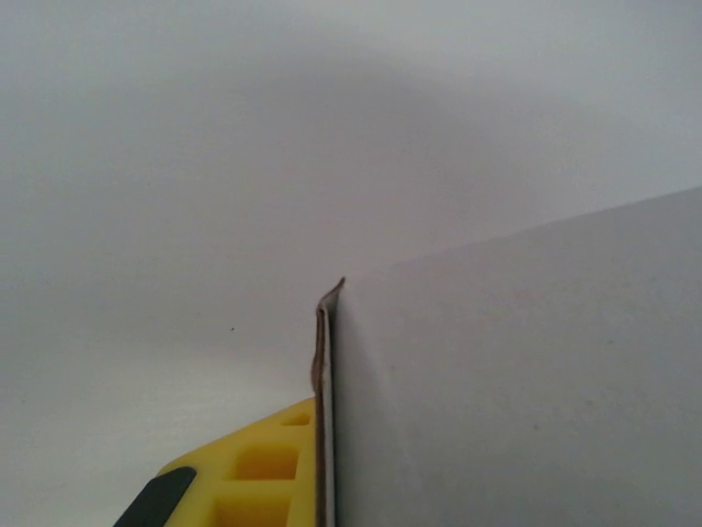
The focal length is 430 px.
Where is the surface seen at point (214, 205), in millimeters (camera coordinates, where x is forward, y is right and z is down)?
(201, -62, -27)

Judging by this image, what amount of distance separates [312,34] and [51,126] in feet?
0.47

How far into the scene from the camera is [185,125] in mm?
203

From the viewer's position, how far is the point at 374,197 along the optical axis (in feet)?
0.78

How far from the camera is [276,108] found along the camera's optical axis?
0.22 metres

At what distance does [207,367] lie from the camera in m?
0.18

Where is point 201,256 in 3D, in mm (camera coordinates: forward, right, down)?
(194, -66, -3)

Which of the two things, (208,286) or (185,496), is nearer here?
(185,496)

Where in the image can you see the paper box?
[516, 384]

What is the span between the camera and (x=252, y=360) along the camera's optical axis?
0.19 m

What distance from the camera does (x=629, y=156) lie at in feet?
1.12

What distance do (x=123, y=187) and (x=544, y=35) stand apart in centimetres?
32.0

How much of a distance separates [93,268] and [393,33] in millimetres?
217

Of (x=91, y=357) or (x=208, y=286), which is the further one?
(x=208, y=286)

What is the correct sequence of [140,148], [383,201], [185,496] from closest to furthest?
[185,496], [140,148], [383,201]

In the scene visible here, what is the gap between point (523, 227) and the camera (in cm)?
27.8

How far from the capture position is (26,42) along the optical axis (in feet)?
0.60

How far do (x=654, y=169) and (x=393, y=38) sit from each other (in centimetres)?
24.9
